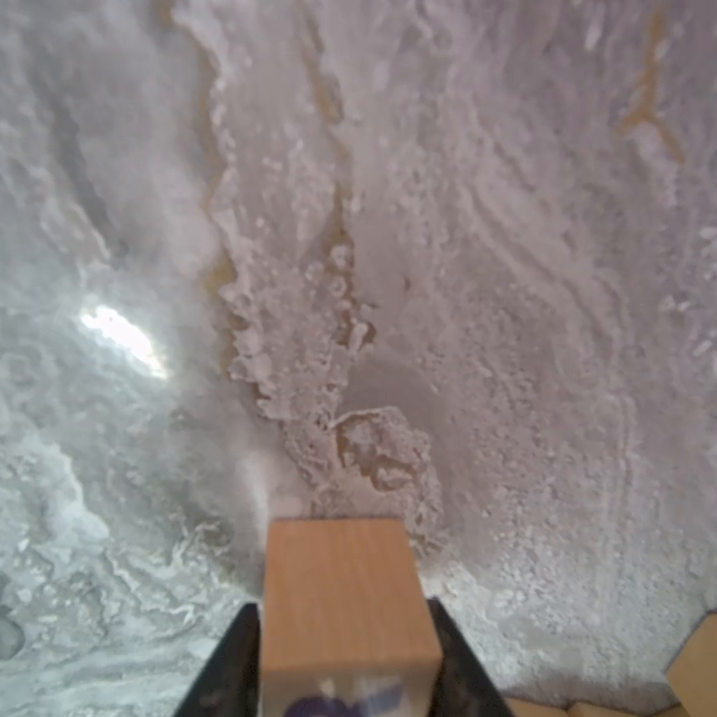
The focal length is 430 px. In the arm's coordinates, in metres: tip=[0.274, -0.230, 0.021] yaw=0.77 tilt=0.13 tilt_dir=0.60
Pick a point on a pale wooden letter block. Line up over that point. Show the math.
Pale wooden letter block: pixel (342, 586)
Going straight down, the gripper lands at: (343, 622)
Error right in the image: about -0.002 m
Error up in the image: about 0.018 m
Image right, in the arm's axes = (cos(yaw), sin(yaw)) = (cos(0.77), sin(0.77)) = (0.718, 0.696)
Image up, in the arm's axes = (-sin(yaw), cos(yaw)) = (-0.696, 0.718)
Move = error right * image right + error up * image up = -0.002 * (0.718, 0.696) + 0.018 * (-0.696, 0.718) = (-0.014, 0.012) m
Target = tip + move = (0.274, -0.230) + (-0.014, 0.012) = (0.260, -0.218) m
Length of the move = sqrt((-0.014)^2 + 0.012^2) = 0.018 m
Already lined up (within 0.02 m)? 0.018 < 0.02, so yes
